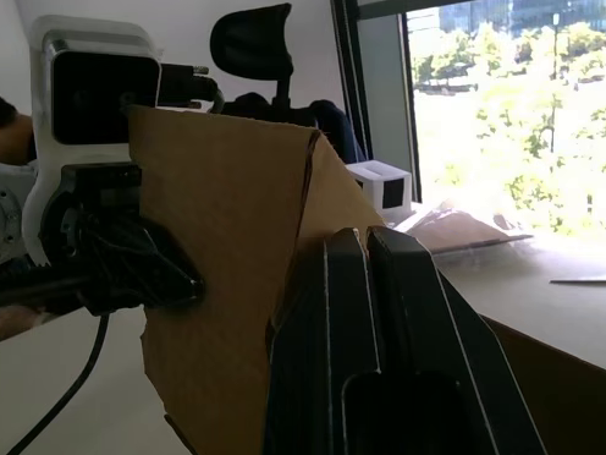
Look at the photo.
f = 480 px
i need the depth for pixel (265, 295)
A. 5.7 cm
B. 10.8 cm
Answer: B
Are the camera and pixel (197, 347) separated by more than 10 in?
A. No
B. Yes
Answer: A
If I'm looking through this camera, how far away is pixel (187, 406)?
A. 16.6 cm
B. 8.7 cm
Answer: A
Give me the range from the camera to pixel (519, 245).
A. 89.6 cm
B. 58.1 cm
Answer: B
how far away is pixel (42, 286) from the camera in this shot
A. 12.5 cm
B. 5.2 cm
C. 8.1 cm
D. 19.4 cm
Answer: D
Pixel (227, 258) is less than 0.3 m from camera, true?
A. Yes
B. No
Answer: A
